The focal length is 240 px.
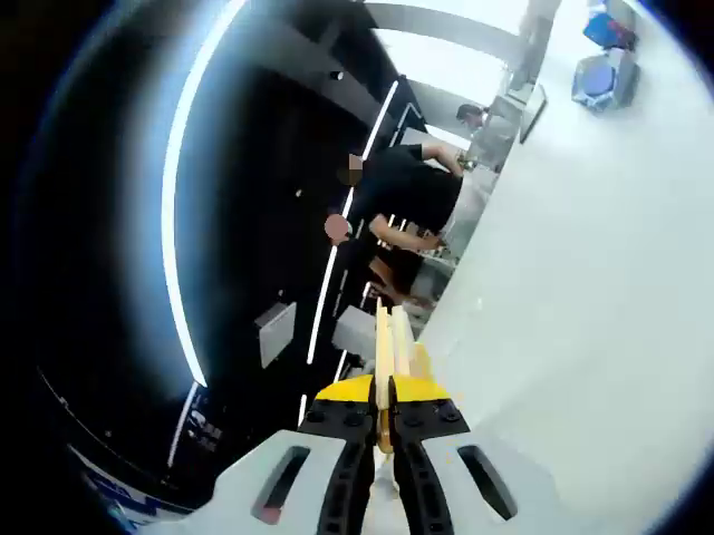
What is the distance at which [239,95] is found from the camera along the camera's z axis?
140.1cm

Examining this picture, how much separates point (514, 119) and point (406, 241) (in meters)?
1.154

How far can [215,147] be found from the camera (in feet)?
4.966

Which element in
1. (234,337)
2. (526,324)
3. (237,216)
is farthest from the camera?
(234,337)

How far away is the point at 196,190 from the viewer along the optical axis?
154.5 centimetres

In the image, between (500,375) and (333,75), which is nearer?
(500,375)

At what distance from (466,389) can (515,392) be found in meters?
0.155

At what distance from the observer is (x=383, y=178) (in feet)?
3.962

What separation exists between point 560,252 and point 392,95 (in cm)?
473.9

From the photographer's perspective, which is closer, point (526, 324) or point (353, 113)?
point (526, 324)

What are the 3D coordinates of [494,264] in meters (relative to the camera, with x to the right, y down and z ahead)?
(0.276, -0.015, 0.530)

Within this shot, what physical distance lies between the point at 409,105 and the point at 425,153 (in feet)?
14.279

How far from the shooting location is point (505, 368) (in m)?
0.273

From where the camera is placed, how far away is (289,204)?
2828 mm

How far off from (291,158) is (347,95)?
1.326 meters

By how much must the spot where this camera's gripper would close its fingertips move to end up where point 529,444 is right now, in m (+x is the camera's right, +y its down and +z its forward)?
(0.127, 0.107, 0.016)

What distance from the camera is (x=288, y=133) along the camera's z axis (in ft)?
7.263

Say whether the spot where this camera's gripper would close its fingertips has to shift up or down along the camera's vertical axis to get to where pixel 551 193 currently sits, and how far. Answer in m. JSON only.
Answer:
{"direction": "up", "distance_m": 0.195}

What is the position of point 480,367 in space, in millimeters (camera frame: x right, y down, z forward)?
(170, 166, 358)

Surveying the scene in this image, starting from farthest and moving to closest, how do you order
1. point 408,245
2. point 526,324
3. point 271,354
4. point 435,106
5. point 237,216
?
point 435,106, point 271,354, point 237,216, point 408,245, point 526,324

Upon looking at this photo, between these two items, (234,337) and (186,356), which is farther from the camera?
(234,337)

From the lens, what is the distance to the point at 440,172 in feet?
3.984

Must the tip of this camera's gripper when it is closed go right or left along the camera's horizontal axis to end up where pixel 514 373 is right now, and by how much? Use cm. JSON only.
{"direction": "right", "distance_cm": 15.7}

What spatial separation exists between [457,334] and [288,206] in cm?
283.7

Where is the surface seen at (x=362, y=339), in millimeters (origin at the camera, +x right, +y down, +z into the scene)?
(-481, 1714, 5730)

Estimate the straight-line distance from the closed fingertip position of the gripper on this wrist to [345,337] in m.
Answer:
6.000

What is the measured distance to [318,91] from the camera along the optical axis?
87.41 inches
